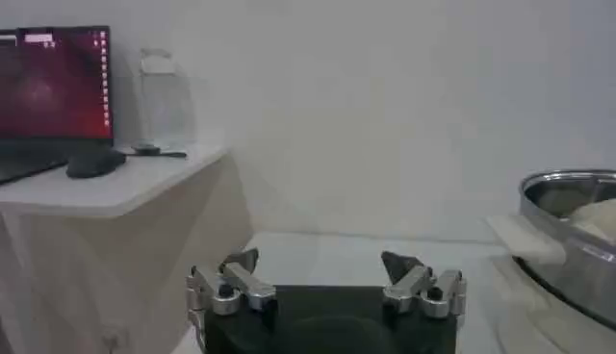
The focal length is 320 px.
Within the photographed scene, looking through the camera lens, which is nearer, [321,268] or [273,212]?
[321,268]

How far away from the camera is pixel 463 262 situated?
609 mm

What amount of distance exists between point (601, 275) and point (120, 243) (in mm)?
950

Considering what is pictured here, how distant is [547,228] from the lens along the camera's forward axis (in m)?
0.32

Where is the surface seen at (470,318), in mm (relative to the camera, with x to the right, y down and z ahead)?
(246, 212, 472)

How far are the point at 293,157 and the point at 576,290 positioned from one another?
514 millimetres

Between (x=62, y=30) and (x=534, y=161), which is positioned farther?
(x=62, y=30)

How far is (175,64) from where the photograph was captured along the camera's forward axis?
2.234 ft

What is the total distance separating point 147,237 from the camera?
2.703ft

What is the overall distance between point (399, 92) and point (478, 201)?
0.915ft

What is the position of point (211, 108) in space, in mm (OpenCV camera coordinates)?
(-209, -153, 699)

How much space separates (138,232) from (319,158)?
522 mm

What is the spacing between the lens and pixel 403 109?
0.63 m

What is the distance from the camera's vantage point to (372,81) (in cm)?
62.2

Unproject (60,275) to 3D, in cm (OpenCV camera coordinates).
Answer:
(-72.0, 28.7, 92.2)

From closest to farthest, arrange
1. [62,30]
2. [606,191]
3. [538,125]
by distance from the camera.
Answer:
1. [606,191]
2. [538,125]
3. [62,30]

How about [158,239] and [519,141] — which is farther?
[158,239]

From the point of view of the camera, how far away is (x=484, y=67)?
22.82 inches

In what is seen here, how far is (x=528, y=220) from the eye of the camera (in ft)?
1.14

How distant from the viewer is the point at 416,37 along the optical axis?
585 mm

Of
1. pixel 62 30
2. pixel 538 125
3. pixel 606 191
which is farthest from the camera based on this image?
pixel 62 30

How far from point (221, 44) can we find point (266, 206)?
363 mm

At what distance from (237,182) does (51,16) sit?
555 mm
